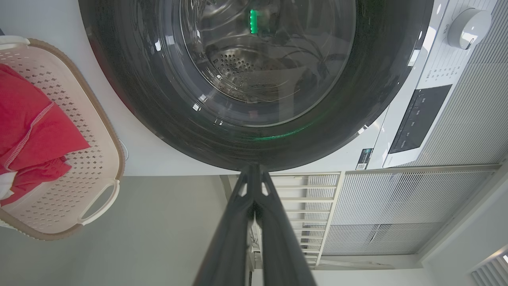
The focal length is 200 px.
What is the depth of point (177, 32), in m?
0.334
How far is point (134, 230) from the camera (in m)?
0.664
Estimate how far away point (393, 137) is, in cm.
42.1
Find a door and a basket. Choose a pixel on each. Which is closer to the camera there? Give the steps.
Door: pixel (131, 99), depth ≈ 33.8 cm
Basket: pixel (99, 146), depth ≈ 41.6 cm
Compare the depths: 33.8 < 41.6
Answer: door
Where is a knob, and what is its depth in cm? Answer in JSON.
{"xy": [464, 28], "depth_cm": 28.0}
